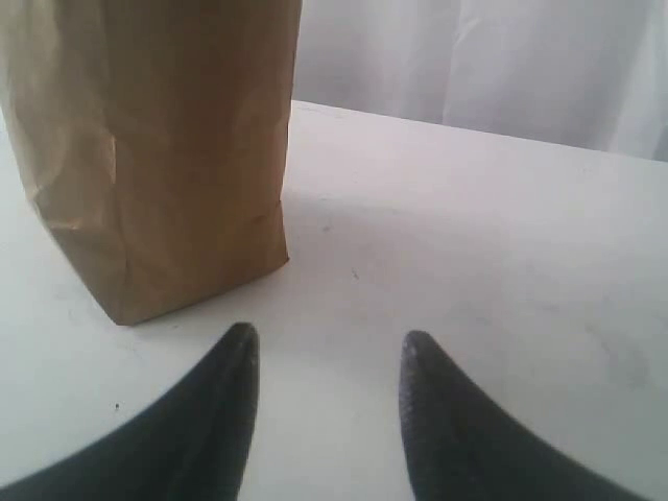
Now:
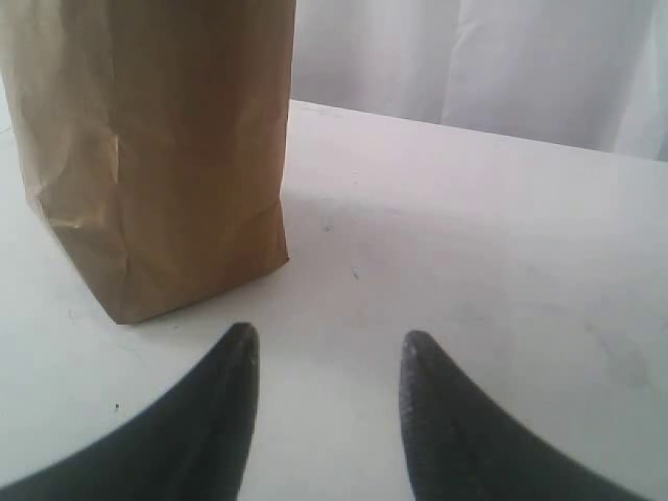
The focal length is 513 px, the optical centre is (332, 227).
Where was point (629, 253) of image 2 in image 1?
[630, 252]
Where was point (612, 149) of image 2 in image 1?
[610, 148]
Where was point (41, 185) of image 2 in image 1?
[37, 187]
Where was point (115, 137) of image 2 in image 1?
[112, 138]
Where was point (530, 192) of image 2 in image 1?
[531, 191]
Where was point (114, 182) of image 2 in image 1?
[112, 183]
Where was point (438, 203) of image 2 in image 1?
[438, 202]
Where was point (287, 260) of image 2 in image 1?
[287, 260]
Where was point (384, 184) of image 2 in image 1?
[384, 183]
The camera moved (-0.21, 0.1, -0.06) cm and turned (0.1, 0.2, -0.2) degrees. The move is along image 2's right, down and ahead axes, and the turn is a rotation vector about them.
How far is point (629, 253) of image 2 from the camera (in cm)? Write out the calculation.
Match in image 1: (630, 252)
Lens distortion: small
With the camera's turn undone = (630, 252) rotated by (-0.1, -0.2, 0.2) degrees = (628, 254)
Parallax in x = 628 − 629 = -1 px, too small to triangulate
Estimated depth ≈ 46.8 cm
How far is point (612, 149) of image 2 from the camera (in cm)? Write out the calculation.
Match in image 1: (610, 148)
Lens distortion: small
With the camera's turn undone = (610, 148) rotated by (-0.1, -0.2, 0.2) degrees = (608, 150)
Parallax in x = 608 − 612 = -4 px, too small to triangulate
Estimated depth ≈ 74.7 cm
